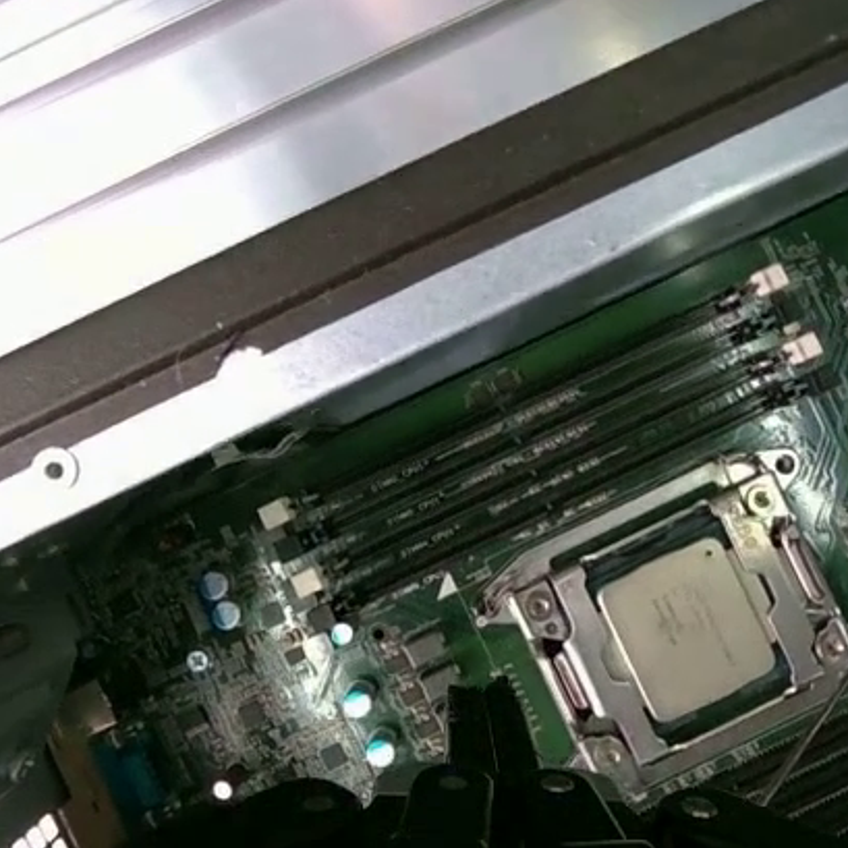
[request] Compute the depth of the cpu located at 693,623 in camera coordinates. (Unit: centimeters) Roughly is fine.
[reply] Approximately 23 centimeters.
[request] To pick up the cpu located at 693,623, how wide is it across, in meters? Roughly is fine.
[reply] Approximately 0.04 meters.
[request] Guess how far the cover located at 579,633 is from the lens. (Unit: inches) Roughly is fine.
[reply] Approximately 9 inches.
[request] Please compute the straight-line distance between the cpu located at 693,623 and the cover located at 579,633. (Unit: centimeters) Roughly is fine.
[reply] Approximately 3 centimeters.
